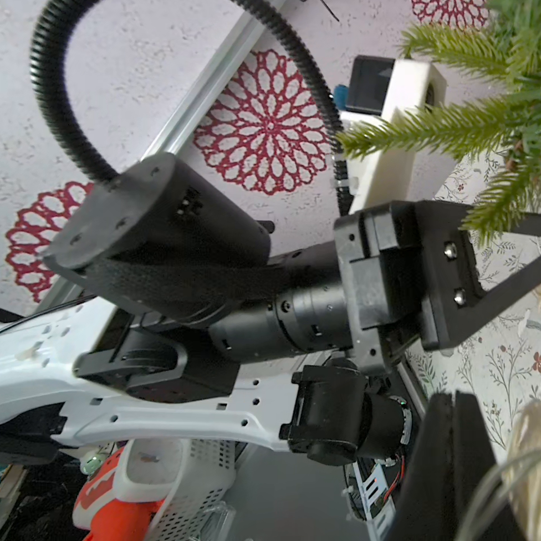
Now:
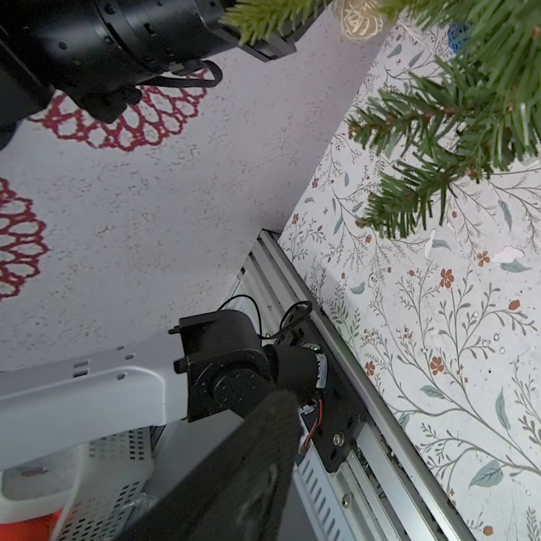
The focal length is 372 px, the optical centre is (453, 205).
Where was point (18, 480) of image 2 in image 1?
[137, 463]
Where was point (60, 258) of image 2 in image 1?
hidden
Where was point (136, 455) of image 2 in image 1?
[223, 463]
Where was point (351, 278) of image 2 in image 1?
hidden
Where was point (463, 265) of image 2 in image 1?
out of view
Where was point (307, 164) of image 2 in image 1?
hidden
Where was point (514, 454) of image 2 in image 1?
out of view
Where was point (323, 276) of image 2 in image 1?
hidden
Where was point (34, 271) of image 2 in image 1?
hidden
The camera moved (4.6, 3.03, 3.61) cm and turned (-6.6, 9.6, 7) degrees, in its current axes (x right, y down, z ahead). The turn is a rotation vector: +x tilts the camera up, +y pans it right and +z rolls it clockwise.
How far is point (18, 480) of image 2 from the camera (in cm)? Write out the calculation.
Same point in image 1: (137, 463)
Lens distortion: small, but non-square pixels can throw off triangulation
Estimated depth: about 51.1 cm
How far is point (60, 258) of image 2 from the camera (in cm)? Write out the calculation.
Same point in image 1: hidden, so can't triangulate
Estimated depth: about 51.2 cm
